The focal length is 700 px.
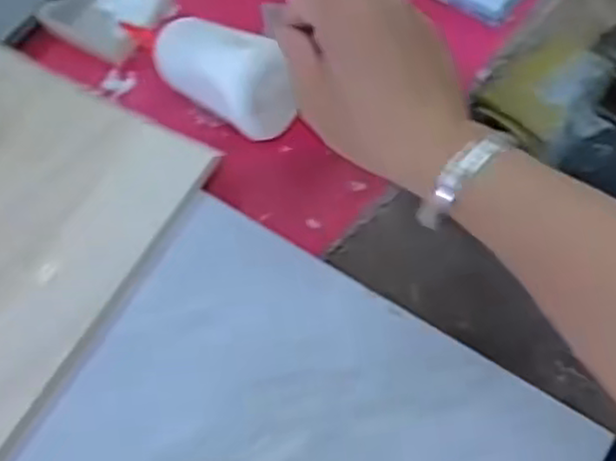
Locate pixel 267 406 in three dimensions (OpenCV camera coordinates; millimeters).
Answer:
(-23, 103, 409)

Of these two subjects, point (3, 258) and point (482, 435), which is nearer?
point (482, 435)

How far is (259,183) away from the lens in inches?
19.62

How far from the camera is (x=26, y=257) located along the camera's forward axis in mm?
480

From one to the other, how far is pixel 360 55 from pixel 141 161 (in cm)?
20.0

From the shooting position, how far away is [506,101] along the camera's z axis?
0.41 m

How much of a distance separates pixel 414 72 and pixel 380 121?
0.03 m

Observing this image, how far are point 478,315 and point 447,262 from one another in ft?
0.13

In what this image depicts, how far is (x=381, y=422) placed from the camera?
0.39 meters

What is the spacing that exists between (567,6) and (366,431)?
1.150ft

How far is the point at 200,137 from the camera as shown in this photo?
20.69 inches

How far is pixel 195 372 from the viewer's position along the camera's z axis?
16.66 inches

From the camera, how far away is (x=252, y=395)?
1.360ft

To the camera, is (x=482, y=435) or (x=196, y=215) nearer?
(x=482, y=435)

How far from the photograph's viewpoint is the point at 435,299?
435 mm

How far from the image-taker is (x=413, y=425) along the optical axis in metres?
0.38

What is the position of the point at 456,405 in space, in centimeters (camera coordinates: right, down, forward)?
(8.4, 9.9, 38.1)

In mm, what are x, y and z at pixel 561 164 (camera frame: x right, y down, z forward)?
(150, -40, 403)

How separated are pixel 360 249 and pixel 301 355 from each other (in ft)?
0.27

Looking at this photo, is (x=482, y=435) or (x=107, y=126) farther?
(x=107, y=126)

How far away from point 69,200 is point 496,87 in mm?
281
